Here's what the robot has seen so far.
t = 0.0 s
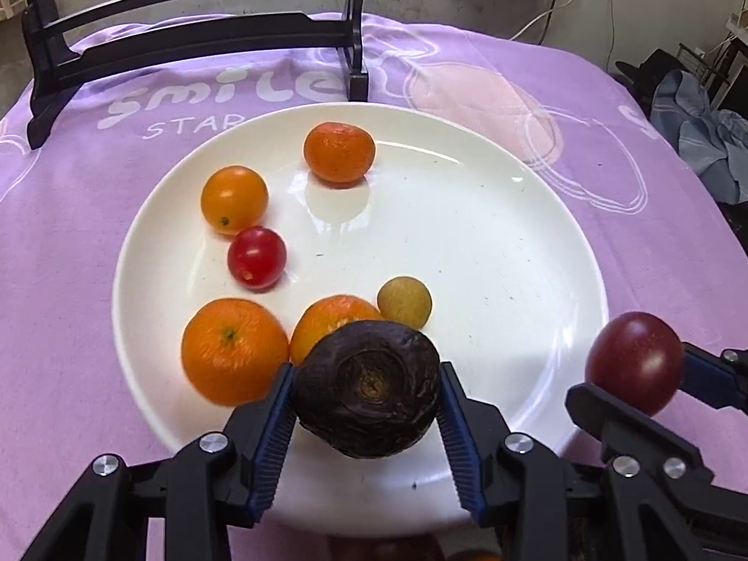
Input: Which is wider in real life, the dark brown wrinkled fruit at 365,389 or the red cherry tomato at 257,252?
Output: The dark brown wrinkled fruit.
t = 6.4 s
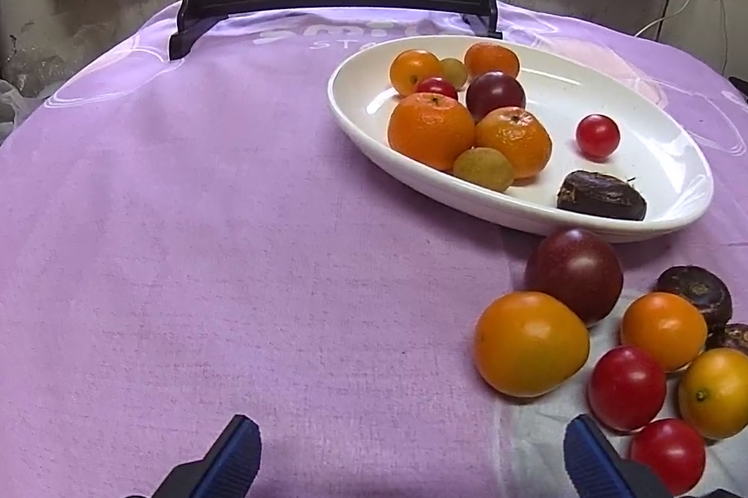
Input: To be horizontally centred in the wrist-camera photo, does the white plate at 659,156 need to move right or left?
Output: Left.
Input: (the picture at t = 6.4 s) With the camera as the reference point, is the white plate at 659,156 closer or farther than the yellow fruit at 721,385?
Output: Farther.
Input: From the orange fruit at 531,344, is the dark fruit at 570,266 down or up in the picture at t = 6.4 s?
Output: Up.
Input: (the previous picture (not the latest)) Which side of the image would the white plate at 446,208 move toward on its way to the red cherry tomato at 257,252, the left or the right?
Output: Left.
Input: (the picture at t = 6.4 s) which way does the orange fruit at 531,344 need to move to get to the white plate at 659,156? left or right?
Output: Right.
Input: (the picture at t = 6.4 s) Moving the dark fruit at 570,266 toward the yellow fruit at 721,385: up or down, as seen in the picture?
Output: Down.
